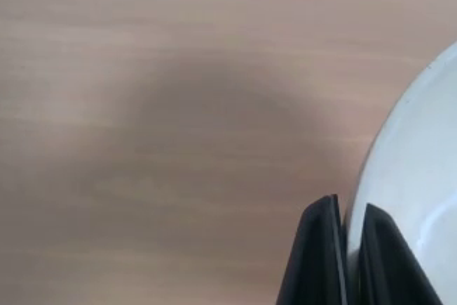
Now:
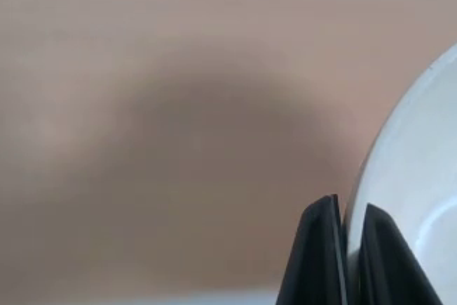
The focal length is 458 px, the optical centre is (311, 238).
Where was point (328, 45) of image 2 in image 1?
[344, 118]
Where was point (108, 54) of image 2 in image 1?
[124, 120]
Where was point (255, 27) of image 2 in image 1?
[273, 97]
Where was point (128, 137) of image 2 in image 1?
[137, 208]
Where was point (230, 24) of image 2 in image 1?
[248, 93]
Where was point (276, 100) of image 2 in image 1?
[289, 175]
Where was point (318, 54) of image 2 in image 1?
[334, 127]
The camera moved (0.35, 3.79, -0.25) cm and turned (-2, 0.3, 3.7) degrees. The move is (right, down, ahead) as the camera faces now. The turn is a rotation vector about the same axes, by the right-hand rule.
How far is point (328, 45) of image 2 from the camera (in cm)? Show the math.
Same point in image 1: (344, 118)
Lens distortion: small
With the camera's turn undone = (344, 118) rotated by (2, -0.3, -3.7) degrees = (334, 99)
Disparity in y = 99 - 45 = 54 px
Pixels from centre = 99 - 238 = -139 px
Depth = (focal length · move down - pixels from centre · move ahead) / disparity = (458 · 3.79 - (-139) · (-0.25)) / 54 = (1735.82 - 34.75) / 54 = 1701.07 / 54 = 31.5 cm
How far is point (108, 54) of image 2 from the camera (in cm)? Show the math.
Same point in image 1: (124, 120)
Lens distortion: small
With the camera's turn undone = (124, 120) rotated by (2, -0.3, -3.7) degrees = (112, 115)
Disparity in y = 115 - 54 = 61 px
Pixels from centre = 115 - 238 = -123 px
Depth = (focal length · move down - pixels from centre · move ahead) / disparity = (458 · 3.79 - (-123) · (-0.25)) / 61 = (1735.82 - 30.75) / 61 = 1705.07 / 61 = 28.0 cm
